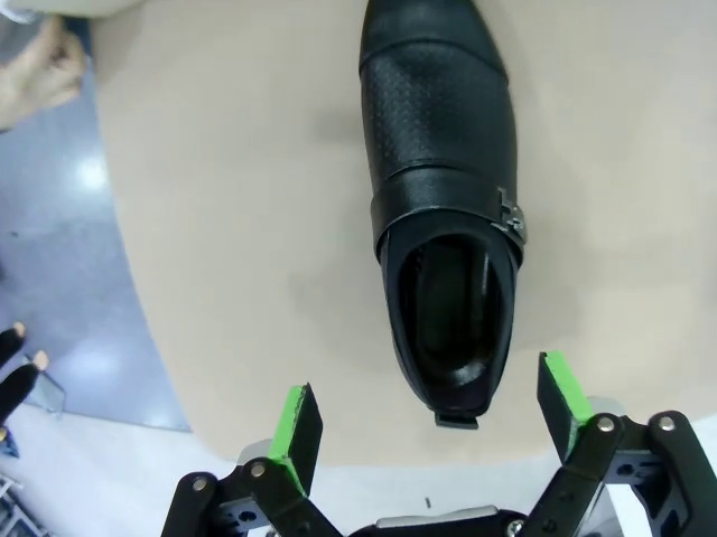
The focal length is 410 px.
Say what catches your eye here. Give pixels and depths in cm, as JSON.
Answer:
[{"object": "shoe", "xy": [448, 201], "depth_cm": 17.4}]

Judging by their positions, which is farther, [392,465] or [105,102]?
[392,465]

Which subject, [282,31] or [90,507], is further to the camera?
[90,507]

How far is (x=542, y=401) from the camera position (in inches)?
5.00

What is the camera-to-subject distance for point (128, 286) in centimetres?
139.1

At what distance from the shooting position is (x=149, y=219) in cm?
29.2

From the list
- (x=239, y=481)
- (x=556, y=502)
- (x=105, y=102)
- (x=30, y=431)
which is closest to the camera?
(x=556, y=502)

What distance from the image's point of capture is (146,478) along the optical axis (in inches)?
73.67

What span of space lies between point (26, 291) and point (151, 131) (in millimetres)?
1916

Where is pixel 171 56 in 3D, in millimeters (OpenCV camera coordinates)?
(-136, -158, 243)

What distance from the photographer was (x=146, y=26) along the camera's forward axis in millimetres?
234

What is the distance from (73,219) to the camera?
4.309 feet

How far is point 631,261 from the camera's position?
10.34 inches

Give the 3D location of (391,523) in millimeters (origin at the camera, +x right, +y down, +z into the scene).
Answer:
(7, 54, 77)

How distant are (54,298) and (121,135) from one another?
171.7 cm

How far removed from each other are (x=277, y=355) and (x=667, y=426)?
0.943 feet

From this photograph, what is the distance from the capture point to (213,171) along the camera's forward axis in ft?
0.894
